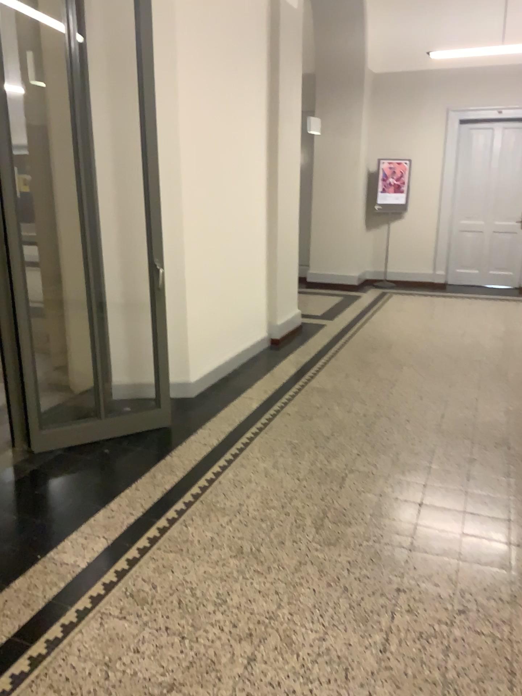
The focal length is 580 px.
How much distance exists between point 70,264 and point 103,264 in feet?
0.76

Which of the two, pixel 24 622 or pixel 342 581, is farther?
pixel 342 581

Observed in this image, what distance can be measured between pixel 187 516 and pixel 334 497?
722 millimetres

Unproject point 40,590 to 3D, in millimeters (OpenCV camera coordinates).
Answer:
(-828, 943, 2195)

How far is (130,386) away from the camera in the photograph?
4.10 meters

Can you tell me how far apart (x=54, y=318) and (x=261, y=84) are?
8.82 ft

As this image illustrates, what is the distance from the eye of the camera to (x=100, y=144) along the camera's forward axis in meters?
3.74

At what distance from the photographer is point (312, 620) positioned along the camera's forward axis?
2.06 metres

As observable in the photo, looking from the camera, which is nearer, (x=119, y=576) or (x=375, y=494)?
(x=119, y=576)

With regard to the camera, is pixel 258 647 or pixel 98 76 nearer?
pixel 258 647

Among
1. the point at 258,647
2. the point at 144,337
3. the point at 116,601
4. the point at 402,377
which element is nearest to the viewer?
the point at 258,647

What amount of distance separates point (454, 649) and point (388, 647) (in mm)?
214

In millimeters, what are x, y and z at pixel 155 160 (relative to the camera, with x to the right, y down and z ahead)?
(-589, -1011, 3264)

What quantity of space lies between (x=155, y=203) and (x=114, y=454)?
4.75 feet

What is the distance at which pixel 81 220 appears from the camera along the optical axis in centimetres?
339

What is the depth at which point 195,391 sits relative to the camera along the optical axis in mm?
4309

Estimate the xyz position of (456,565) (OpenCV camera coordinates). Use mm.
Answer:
(800, 915, 2361)

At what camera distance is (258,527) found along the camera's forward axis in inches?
103

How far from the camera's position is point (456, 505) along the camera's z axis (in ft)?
9.14

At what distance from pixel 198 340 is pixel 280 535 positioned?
2.05 metres

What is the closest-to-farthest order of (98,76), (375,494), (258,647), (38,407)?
(258,647) < (375,494) < (38,407) < (98,76)

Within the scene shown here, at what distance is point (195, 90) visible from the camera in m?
3.90

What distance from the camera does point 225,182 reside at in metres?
4.49
